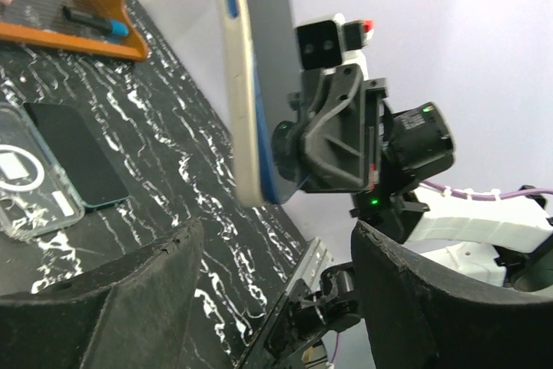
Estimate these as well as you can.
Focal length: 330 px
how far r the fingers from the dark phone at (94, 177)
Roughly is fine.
approx. 33 cm
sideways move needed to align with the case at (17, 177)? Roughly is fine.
left by 26 cm
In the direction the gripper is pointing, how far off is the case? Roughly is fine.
approx. 14 cm
